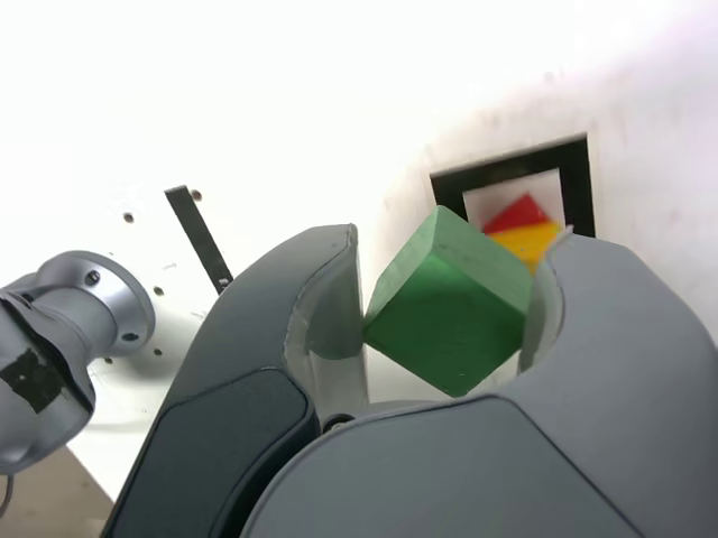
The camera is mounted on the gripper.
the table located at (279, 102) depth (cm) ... 28.2
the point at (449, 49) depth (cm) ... 25.3
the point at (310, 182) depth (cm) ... 30.4
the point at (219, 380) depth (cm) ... 7.4
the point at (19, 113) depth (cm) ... 31.2
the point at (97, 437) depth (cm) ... 48.2
